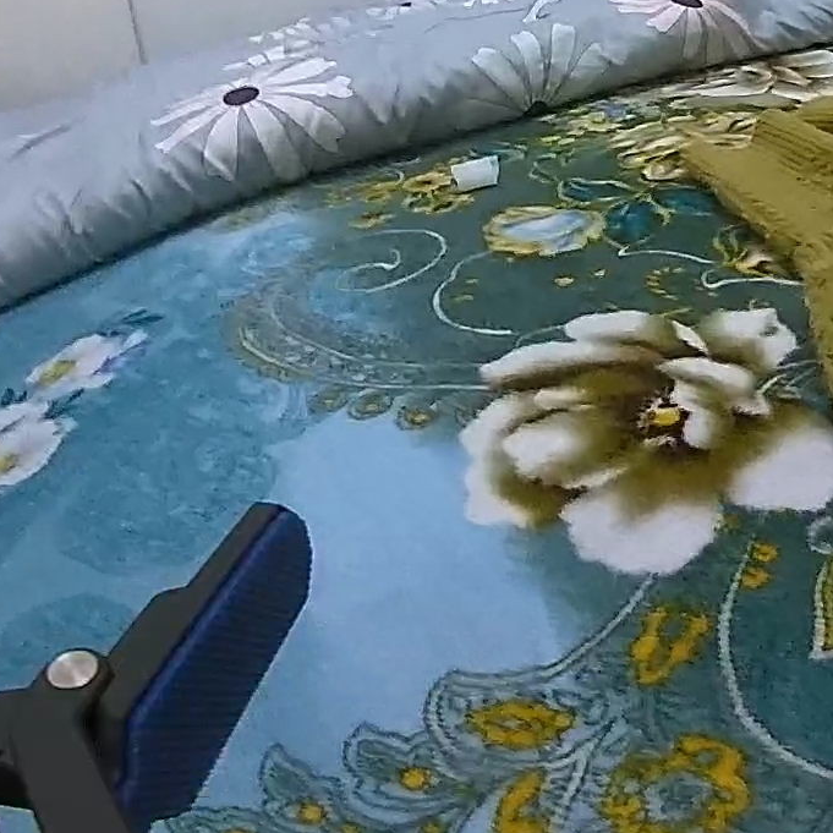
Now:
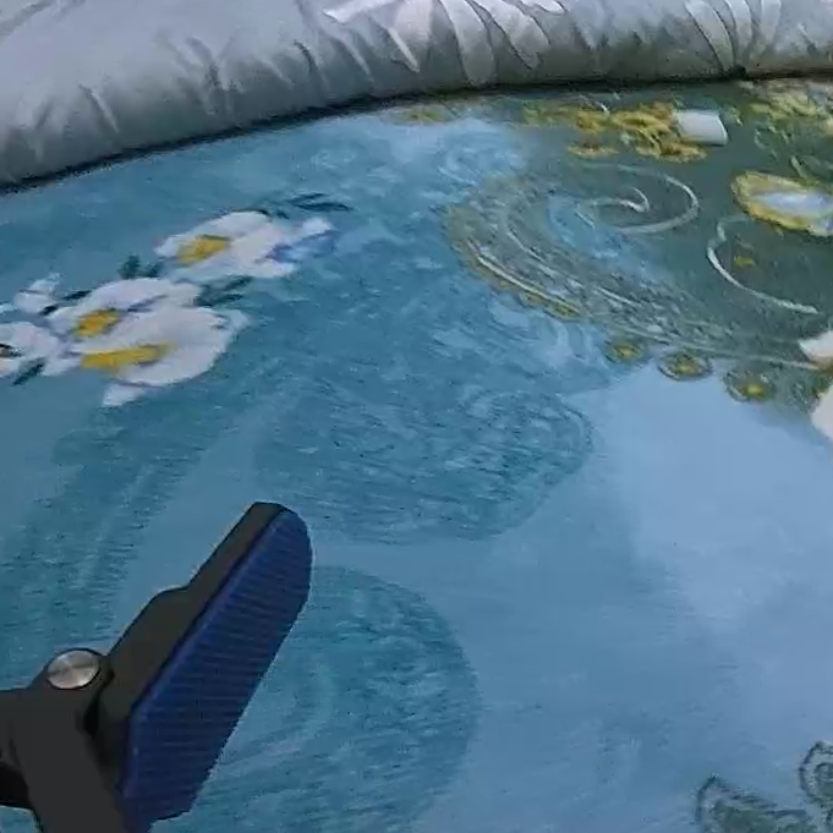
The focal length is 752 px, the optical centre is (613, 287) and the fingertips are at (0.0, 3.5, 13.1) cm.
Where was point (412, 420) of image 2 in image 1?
[159, 481]
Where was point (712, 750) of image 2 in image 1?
[288, 724]
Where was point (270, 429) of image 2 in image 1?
[72, 503]
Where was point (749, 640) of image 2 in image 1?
[346, 636]
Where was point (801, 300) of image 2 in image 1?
[501, 324]
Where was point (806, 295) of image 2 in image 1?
[508, 318]
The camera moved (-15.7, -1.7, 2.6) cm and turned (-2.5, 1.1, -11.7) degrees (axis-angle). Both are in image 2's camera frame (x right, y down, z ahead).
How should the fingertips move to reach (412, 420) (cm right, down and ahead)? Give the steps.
Same point in image 1: (159, 481)
Lens distortion: too large to triangulate
Estimated depth ~ 27.2 cm
Right of the camera ~ -7.5 cm
Down from the camera ~ 5.0 cm
Offset = (right, down, depth) - fingertips = (-7.5, 5.0, 27.2) - (0.0, 3.5, 13.1) = (-7.5, 1.5, 14.1) cm
Between the fingers? no
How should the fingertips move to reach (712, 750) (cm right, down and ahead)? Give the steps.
Same point in image 1: (288, 724)
Lens distortion: too large to triangulate
Estimated depth ~ 16.8 cm
Right of the camera ~ 2.6 cm
Down from the camera ~ 12.0 cm
Offset = (right, down, depth) - fingertips = (2.6, 12.0, 16.8) - (0.0, 3.5, 13.1) = (2.6, 8.5, 3.7) cm
Between the fingers? no
